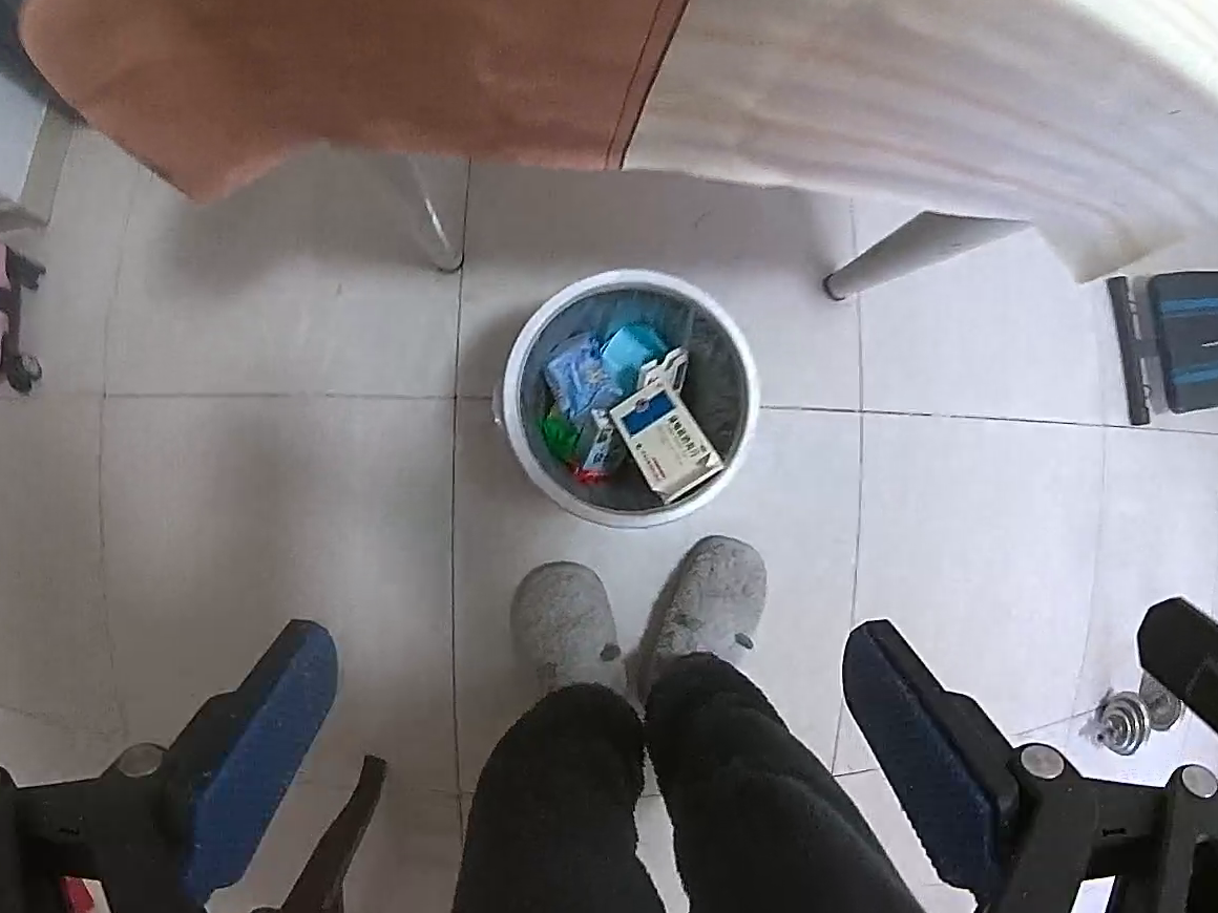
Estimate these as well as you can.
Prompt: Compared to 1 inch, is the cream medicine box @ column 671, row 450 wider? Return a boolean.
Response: true

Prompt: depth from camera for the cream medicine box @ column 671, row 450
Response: approx. 63.9 centimetres

